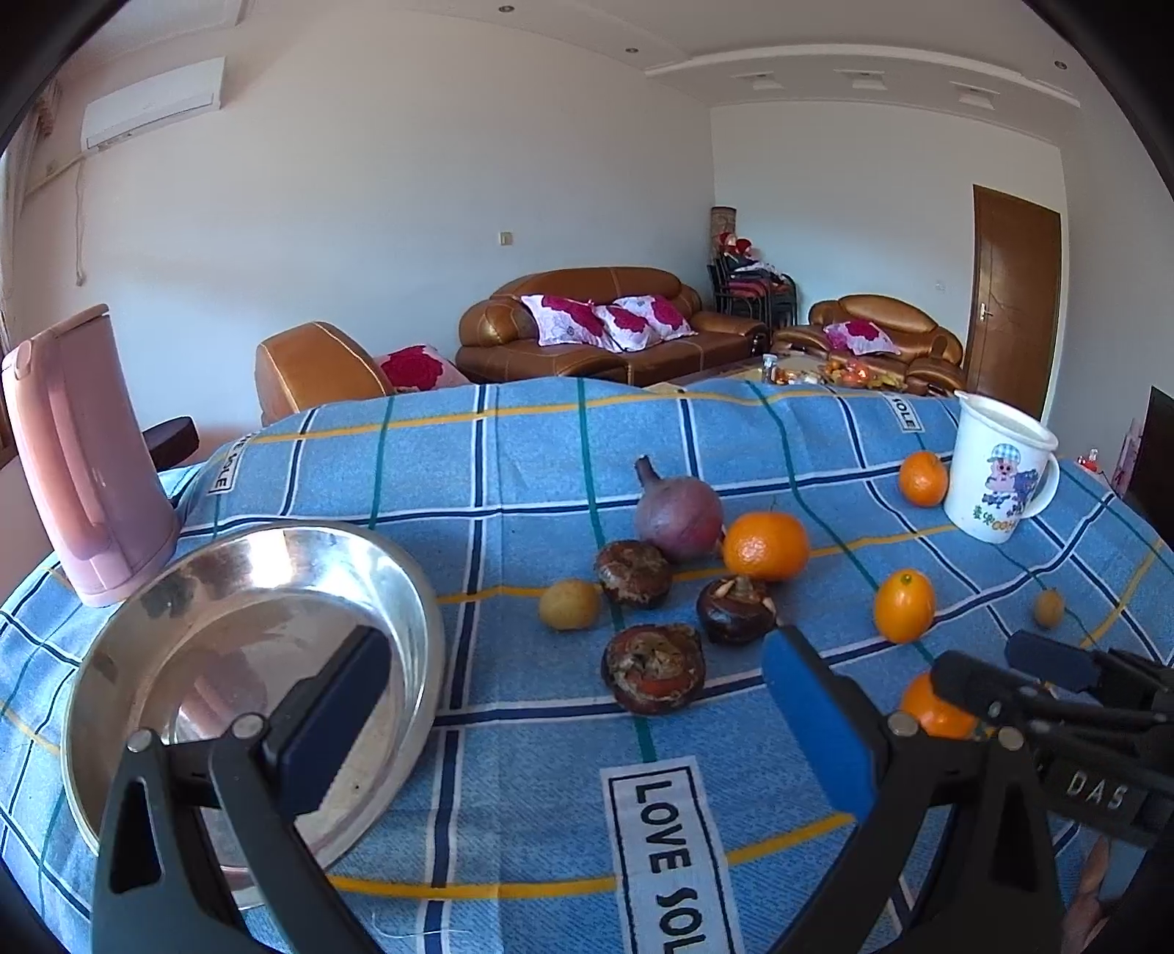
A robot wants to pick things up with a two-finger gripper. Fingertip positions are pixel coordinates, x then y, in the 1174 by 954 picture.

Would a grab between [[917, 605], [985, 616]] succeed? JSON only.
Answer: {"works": false, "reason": "finger_hits_object"}

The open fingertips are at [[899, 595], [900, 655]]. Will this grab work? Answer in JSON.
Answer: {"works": true}

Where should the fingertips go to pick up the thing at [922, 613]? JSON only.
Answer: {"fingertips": [[855, 606], [942, 631]]}

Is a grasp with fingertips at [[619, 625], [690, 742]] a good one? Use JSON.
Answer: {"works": true}

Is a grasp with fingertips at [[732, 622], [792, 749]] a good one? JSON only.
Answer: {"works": false, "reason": "misses"}

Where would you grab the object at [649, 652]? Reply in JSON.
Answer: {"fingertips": [[575, 670], [727, 685]]}

